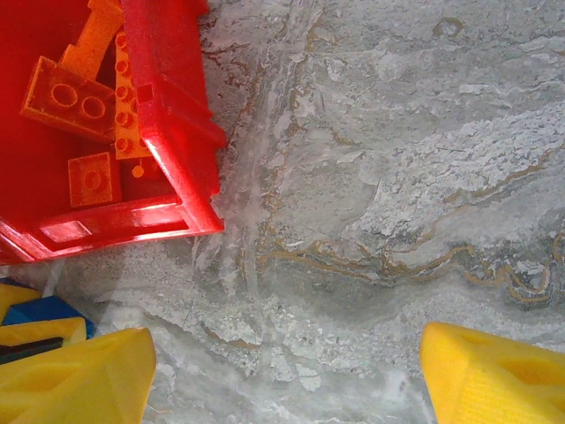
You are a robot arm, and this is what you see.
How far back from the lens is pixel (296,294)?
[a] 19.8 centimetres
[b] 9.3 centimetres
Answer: a
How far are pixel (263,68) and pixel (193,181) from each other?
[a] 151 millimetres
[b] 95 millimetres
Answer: b
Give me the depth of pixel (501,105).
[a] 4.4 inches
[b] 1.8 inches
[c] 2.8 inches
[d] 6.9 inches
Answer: d
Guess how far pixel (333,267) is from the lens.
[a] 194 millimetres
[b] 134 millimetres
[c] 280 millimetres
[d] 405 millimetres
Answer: a
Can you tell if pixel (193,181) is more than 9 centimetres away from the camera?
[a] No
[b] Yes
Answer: b
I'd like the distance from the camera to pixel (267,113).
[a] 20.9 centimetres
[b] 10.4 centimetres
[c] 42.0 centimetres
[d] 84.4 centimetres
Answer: a
